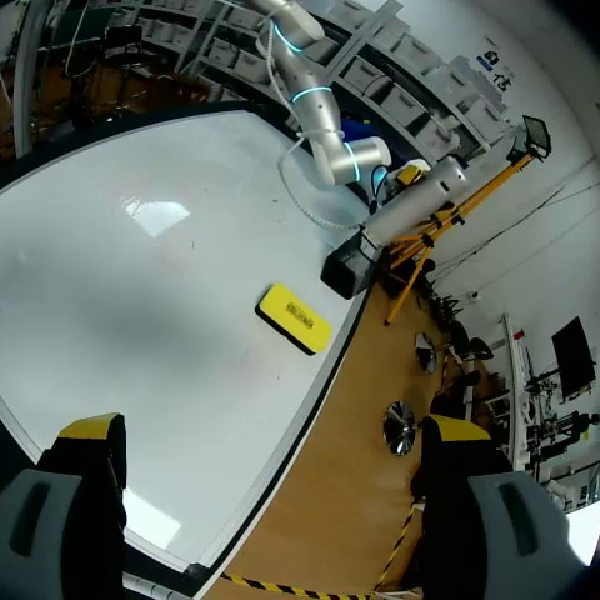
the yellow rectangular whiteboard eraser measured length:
11 cm.
